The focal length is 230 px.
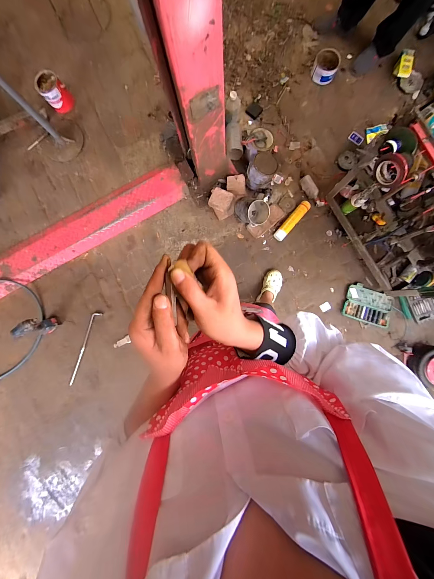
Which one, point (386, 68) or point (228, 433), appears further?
point (386, 68)

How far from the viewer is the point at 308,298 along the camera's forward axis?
1.469 meters

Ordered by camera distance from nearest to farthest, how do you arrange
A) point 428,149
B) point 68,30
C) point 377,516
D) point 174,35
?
point 377,516 → point 174,35 → point 428,149 → point 68,30

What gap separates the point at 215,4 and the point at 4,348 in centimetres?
202.0

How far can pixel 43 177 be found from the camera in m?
1.588

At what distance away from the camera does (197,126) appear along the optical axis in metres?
0.984

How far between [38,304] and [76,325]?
29.7cm

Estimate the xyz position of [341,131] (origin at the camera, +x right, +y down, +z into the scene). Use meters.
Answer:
(0.782, -0.990, 1.438)

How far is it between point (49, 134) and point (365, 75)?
2.089 metres

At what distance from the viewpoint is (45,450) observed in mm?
1475

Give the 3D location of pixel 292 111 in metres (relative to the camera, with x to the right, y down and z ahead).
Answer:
(0.489, -1.149, 1.484)

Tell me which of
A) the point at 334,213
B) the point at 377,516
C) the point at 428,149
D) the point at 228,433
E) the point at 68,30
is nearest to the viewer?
the point at 377,516

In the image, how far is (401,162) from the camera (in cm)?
72.7

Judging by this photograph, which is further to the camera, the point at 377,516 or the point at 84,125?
the point at 84,125

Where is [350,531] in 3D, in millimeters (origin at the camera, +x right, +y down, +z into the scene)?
(88, 160, 152)

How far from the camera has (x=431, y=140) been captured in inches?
28.23

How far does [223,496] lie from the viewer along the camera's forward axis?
19.4 cm

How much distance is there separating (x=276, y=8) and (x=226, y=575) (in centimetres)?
244.4

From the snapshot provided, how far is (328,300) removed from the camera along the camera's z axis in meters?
1.428

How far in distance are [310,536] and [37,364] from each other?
1.862 metres

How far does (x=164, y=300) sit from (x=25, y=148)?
2066mm

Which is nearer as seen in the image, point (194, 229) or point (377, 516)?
point (377, 516)

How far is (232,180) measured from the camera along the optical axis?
4.539ft
